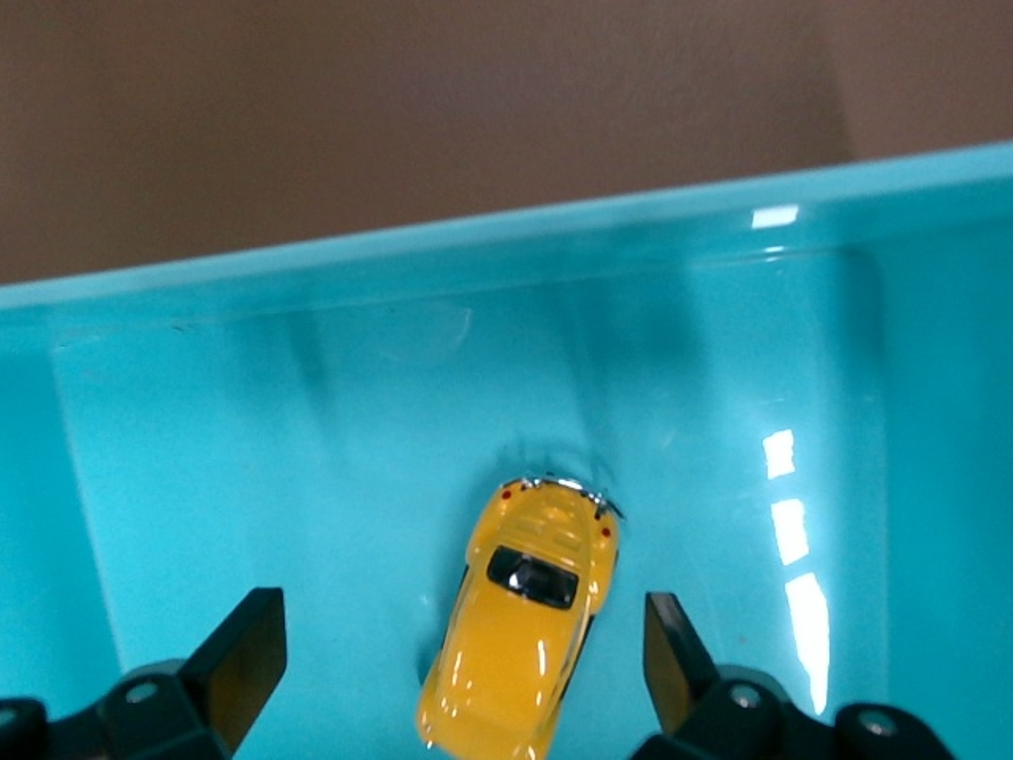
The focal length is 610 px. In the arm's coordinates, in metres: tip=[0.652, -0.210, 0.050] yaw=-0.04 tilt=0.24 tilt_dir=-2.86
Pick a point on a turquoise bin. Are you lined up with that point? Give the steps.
Turquoise bin: pixel (768, 360)
Where the gripper would land: (489, 567)
Error right in the image ≈ 0.080 m
Error up in the image ≈ 0.060 m
Image right, in the arm's axes = (cos(yaw), sin(yaw)) = (cos(-0.04), sin(-0.04)) = (0.999, -0.040)
Image up, in the arm's axes = (-sin(yaw), cos(yaw)) = (0.040, 0.999)
Move = error right · image right + error up · image up = 0.080 · (0.999, -0.040) + 0.060 · (0.040, 0.999) = (0.082, 0.057) m
Target = tip + move = (0.652, -0.210) + (0.082, 0.057) = (0.734, -0.153) m
Length of the move = √(0.082² + 0.057²) = 0.100 m
Lined up (within 0.02 m)? 0.100 ≥ 0.02, so no
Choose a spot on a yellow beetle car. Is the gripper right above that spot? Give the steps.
Yellow beetle car: pixel (543, 547)
Where the gripper would land: (489, 567)
Error right in the image ≈ 0.016 m
Error up in the image ≈ 0.007 m
Image right, in the arm's axes = (cos(yaw), sin(yaw)) = (cos(-0.04), sin(-0.04)) = (0.999, -0.040)
Image up, in the arm's axes = (-sin(yaw), cos(yaw)) = (0.040, 0.999)
Move = error right · image right + error up · image up = 0.016 · (0.999, -0.040) + 0.007 · (0.040, 0.999) = (0.016, 0.006) m
Target = tip + move = (0.652, -0.210) + (0.016, 0.006) = (0.668, -0.204) m
Length of the move = √(0.016² + 0.006²) = 0.017 m
Lined up (within 0.02 m)? 0.017 < 0.02, so yes
